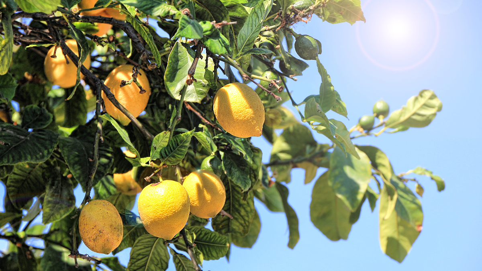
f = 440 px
The straight-line distance between the surface at [105, 212] and the blemished lemon at [126, 93] is 0.166 m.
Looking at the surface at [105, 212] and the surface at [32, 99], the one further back is the surface at [32, 99].
The straight-line distance between the surface at [32, 99] and the surface at [136, 137] is 0.219 m.
